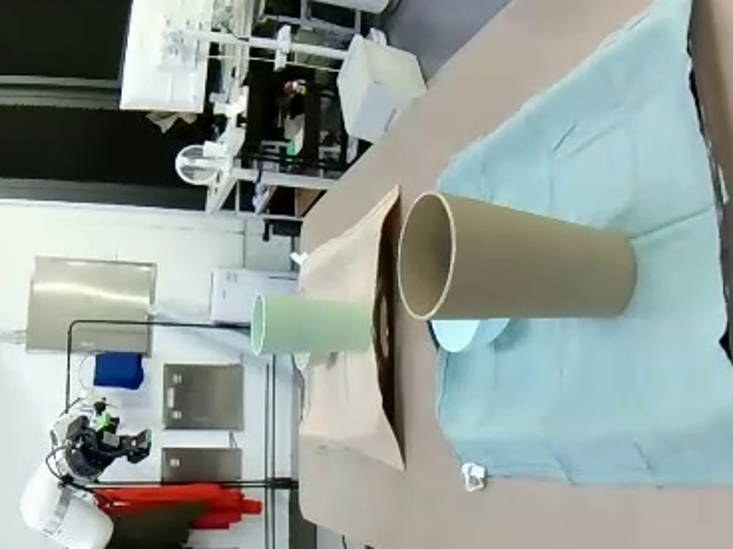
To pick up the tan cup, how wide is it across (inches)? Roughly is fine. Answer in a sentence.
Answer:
The span of the tan cup from edge to edge is 3 in.
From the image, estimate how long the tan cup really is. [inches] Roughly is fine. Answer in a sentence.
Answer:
At its longest, the tan cup measures roughly 7 in.
